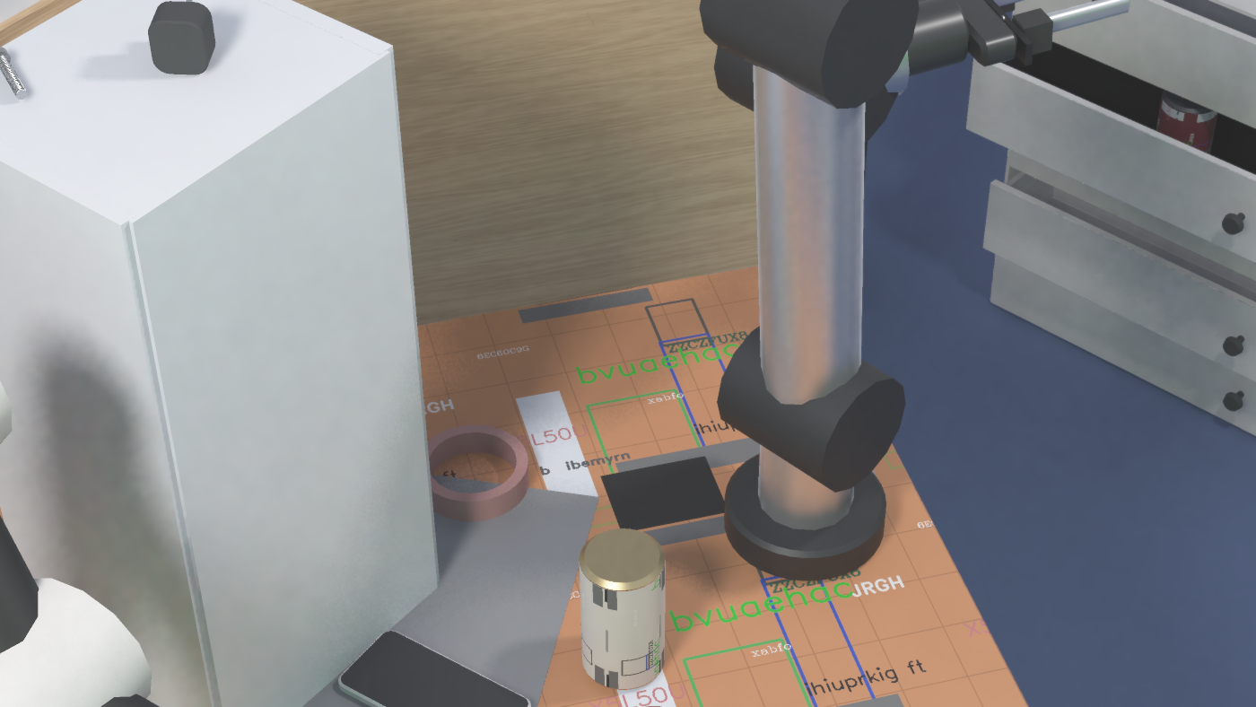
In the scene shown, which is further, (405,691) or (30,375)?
(405,691)

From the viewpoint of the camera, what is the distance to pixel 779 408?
1.85m

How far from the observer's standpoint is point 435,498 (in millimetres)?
1989

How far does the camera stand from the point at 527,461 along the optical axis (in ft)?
6.61

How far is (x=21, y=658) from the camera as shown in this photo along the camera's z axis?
131.9 cm

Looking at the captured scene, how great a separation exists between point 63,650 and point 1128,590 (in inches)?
78.37

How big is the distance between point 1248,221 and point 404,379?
1511mm

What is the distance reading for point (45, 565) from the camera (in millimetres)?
1795

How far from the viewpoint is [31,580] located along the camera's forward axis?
1357 millimetres

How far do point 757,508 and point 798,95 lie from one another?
0.45 meters

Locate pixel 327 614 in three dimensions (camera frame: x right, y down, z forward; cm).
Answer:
(-23.3, 20.2, 181.4)

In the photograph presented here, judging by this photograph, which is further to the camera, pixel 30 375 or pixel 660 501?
pixel 660 501

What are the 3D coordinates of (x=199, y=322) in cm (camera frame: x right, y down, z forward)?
(-28.3, -2.0, 154.1)

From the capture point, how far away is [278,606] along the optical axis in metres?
1.75

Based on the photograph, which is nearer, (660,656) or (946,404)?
(660,656)

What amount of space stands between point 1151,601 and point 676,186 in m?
1.07

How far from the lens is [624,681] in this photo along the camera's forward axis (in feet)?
6.03
